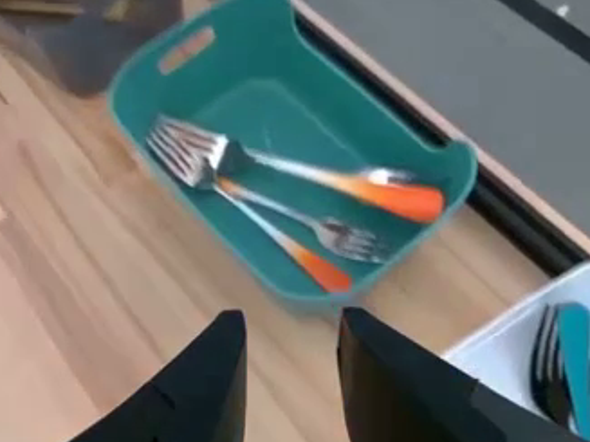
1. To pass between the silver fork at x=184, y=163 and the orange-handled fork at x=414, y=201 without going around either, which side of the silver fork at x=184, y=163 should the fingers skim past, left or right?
Right.
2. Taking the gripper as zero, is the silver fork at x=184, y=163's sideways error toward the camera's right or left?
Left.
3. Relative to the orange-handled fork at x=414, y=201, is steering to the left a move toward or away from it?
Away from.
